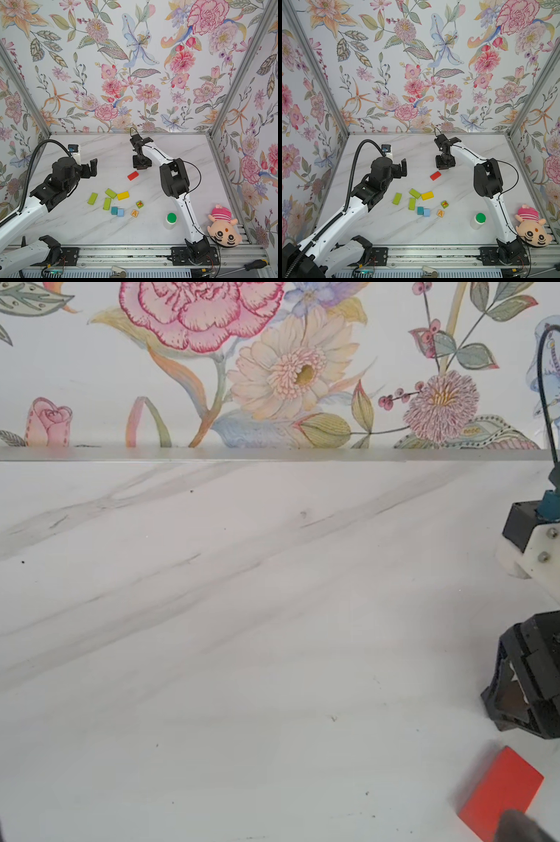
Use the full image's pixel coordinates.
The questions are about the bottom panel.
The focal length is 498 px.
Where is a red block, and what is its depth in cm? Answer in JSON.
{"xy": [501, 791], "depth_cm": 33.7}
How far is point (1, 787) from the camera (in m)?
0.32
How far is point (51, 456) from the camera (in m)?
0.53
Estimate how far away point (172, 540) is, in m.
0.47
